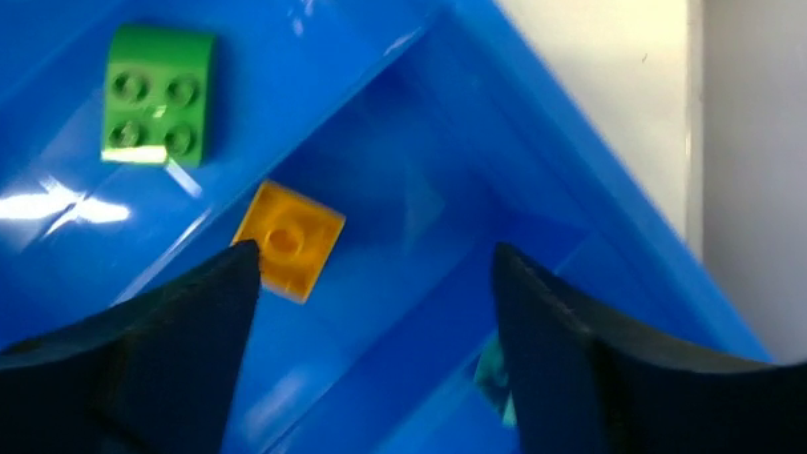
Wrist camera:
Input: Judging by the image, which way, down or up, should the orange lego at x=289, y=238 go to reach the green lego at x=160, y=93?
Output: Up
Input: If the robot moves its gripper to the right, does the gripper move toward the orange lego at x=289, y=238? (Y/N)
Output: N
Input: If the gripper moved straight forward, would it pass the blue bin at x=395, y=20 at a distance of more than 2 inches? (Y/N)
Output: N
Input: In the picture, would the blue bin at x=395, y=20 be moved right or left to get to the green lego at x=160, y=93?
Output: Left
